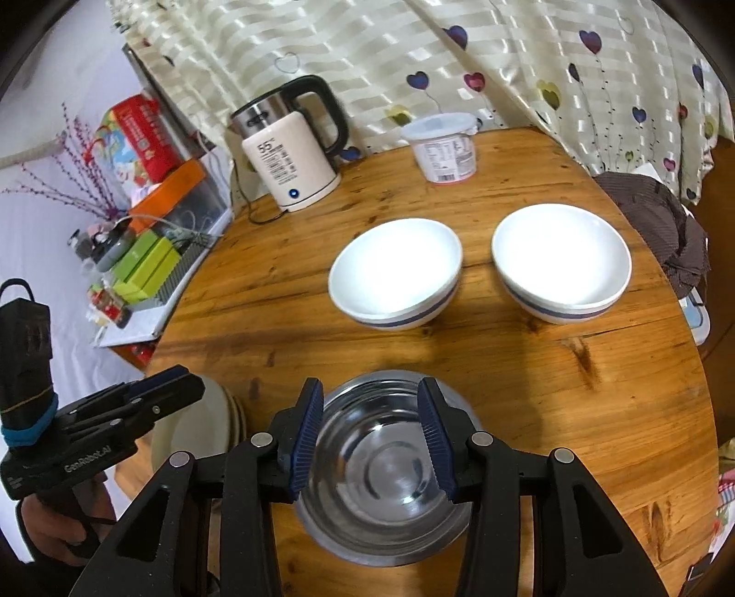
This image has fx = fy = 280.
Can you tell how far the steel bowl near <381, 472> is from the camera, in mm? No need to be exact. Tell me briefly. Approximately 178 mm.
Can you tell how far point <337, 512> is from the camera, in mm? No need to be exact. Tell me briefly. Approximately 154 mm.
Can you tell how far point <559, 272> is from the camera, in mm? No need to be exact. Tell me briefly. Approximately 197 mm.
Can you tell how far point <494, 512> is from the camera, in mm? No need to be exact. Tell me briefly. Approximately 47 mm.
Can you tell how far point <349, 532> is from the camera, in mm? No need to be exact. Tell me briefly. Approximately 138 mm.
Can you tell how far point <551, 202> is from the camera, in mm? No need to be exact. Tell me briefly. Approximately 278 mm.
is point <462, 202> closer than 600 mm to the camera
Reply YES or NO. YES
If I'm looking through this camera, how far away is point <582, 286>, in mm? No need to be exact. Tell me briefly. Roughly 181 mm from the viewpoint.
